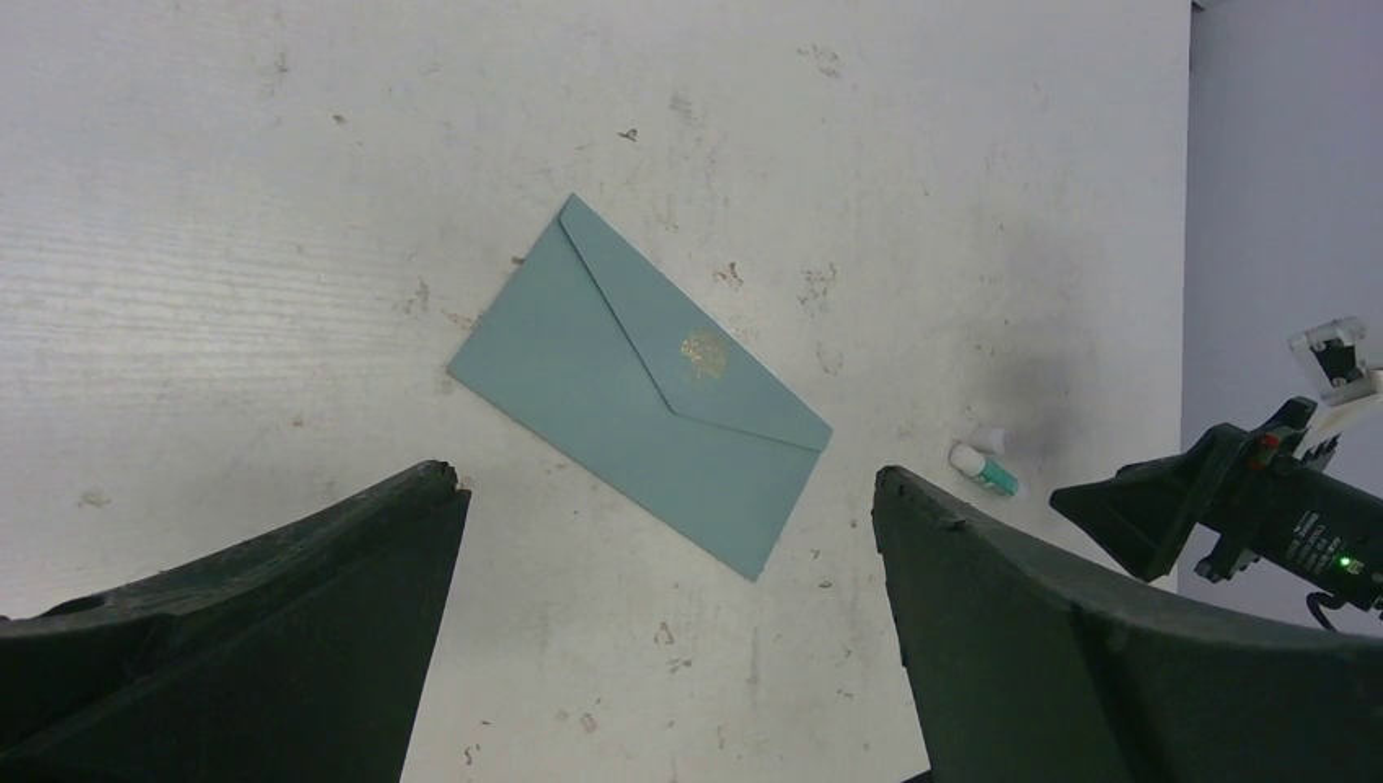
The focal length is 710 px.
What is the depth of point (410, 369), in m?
0.317
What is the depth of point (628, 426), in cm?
37.8
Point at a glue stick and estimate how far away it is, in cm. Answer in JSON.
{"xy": [972, 464], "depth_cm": 52.3}
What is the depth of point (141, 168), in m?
0.262
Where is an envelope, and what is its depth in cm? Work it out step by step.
Position in the image: (597, 358)
Opposite edges: (600, 475), (709, 318)
Size in pixels = √((709 − 600)² + (475 − 318)²) = 191 px
Actual size ≈ 10.8 cm
Distance = focal length × actual size / size in pixels = 710 × 10.8 / 191 = 40.1 cm
